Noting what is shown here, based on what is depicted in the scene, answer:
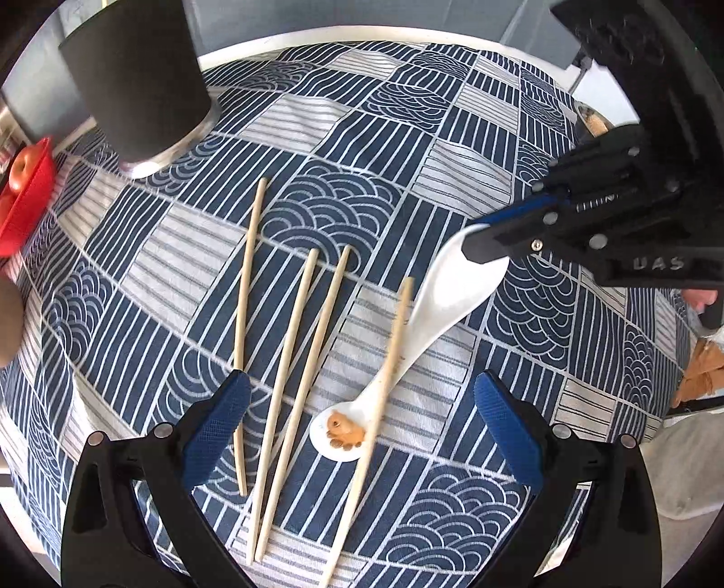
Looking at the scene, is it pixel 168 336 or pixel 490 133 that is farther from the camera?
pixel 490 133

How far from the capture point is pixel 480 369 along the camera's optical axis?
0.467 ft

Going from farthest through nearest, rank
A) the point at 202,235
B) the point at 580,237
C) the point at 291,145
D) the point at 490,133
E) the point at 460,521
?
the point at 490,133, the point at 291,145, the point at 202,235, the point at 460,521, the point at 580,237

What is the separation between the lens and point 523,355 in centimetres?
14.7

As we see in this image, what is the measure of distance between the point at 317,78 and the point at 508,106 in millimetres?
223

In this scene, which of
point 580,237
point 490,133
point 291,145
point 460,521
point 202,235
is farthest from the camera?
point 490,133

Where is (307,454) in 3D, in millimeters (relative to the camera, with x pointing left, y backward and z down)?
(27, -122, 81)

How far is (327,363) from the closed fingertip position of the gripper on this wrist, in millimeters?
18

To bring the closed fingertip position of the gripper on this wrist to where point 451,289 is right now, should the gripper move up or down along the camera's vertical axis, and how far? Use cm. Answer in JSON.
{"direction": "up", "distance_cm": 3.7}

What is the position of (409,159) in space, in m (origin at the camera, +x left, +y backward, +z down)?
(-0.037, -0.189, -0.101)

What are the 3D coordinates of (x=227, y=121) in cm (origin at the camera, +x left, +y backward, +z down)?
(12.0, -19.5, -15.5)

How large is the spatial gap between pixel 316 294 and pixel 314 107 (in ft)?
0.58

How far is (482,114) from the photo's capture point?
226mm

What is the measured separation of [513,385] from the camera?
5.52 inches

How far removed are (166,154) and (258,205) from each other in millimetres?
118

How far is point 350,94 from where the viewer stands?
21.5cm

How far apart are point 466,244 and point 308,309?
8.9 cm

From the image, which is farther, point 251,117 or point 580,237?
point 251,117

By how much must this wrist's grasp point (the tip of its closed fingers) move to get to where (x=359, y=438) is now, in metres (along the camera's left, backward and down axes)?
(0.000, 0.008, 0.035)

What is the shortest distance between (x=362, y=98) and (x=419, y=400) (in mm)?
252

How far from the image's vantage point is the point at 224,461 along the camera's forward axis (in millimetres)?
115

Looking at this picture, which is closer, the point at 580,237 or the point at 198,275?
the point at 580,237

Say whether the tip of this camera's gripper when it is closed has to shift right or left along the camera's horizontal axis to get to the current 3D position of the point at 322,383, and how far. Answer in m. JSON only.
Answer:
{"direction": "left", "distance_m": 0.019}

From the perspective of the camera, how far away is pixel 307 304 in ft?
0.48

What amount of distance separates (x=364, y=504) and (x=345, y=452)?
0.111 ft

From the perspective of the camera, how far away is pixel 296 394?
131mm

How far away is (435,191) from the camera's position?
0.18 m
